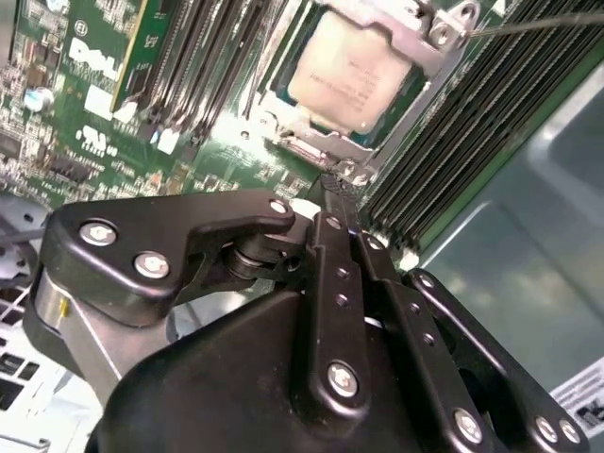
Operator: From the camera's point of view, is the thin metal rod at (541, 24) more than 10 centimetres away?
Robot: Yes
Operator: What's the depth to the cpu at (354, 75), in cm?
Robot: The cpu at (354, 75) sits 15.9 centimetres from the camera.
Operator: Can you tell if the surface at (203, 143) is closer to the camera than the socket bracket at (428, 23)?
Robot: No
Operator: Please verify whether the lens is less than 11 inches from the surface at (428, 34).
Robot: Yes
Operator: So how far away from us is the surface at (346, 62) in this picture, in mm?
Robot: Relative to the camera, the surface at (346, 62) sits at a depth of 157 millimetres.
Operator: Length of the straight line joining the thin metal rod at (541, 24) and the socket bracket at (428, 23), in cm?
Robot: The thin metal rod at (541, 24) and the socket bracket at (428, 23) sit about 4.7 centimetres from each other.
